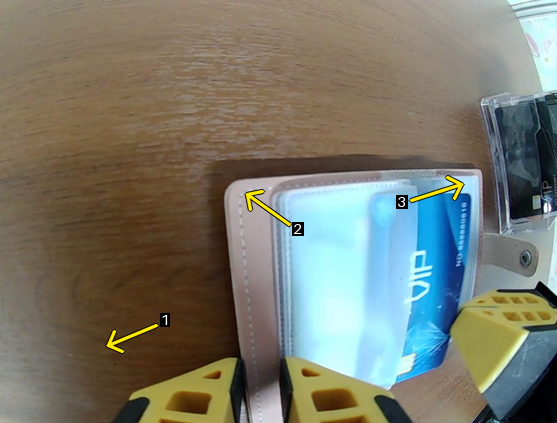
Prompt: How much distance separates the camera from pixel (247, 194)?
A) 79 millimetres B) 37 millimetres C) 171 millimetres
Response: A

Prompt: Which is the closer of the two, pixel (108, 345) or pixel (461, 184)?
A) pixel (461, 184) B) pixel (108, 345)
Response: B

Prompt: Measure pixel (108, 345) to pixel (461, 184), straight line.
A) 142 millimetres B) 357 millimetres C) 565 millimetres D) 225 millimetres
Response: A

